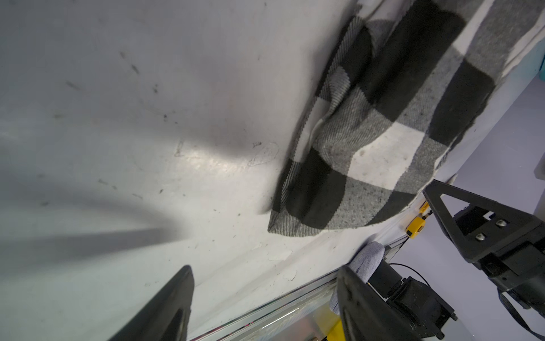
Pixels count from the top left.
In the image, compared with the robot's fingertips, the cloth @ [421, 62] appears higher.
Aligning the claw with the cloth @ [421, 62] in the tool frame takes 7 cm to the right and 9 cm up.
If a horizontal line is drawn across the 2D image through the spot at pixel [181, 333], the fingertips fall above it.
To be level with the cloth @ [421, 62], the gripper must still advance 3 cm.
